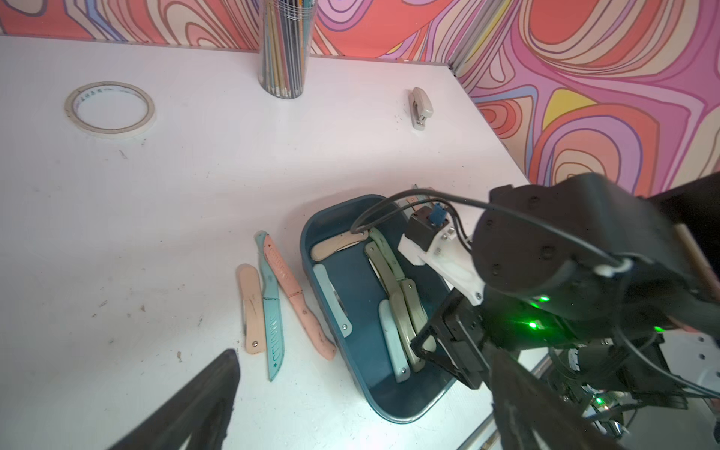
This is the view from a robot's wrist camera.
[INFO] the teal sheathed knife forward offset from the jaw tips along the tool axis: 17.6 cm
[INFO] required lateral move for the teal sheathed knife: Left
